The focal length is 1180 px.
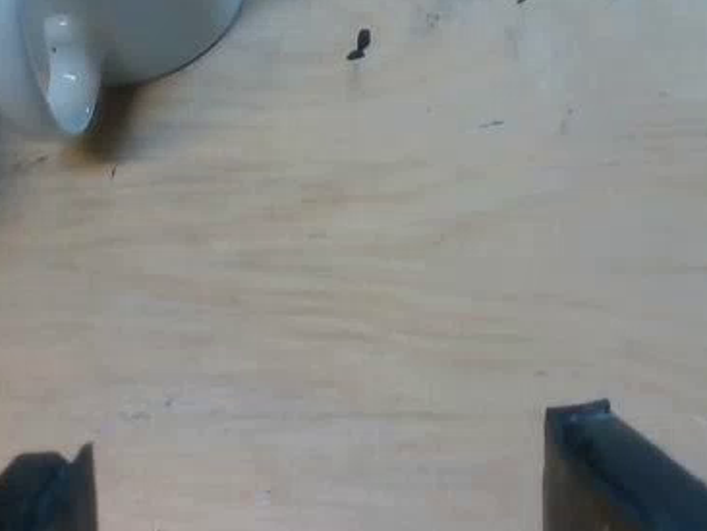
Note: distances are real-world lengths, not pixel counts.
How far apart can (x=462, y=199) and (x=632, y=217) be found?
0.046 m

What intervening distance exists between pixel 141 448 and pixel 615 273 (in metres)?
0.132

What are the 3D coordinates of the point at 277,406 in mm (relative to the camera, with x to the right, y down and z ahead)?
(-20, 36, 303)

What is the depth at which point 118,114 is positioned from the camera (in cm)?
36.5

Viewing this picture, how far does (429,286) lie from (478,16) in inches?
3.95

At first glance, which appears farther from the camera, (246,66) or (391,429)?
(246,66)

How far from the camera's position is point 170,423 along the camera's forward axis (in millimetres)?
304

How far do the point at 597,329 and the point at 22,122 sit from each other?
0.162 meters

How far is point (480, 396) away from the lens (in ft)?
0.982

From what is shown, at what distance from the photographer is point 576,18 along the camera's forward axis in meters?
0.366

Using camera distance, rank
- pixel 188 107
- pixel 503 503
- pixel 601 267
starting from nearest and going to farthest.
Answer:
pixel 503 503 < pixel 601 267 < pixel 188 107

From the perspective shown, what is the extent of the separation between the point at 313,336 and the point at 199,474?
0.047m

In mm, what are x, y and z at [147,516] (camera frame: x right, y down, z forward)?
(-51, 62, 291)

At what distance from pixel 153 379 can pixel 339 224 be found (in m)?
0.068

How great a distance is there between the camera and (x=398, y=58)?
365 millimetres

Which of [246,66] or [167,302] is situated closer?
[167,302]

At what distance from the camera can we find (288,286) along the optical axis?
1.063 ft

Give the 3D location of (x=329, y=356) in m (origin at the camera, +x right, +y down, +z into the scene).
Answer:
(-0.006, 0.024, 0.310)

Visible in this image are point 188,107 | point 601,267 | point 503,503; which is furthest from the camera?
point 188,107

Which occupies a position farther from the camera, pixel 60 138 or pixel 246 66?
pixel 246 66

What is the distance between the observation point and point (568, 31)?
36.3 centimetres

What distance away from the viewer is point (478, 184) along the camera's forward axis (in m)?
0.336

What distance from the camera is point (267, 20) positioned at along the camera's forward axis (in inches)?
14.95
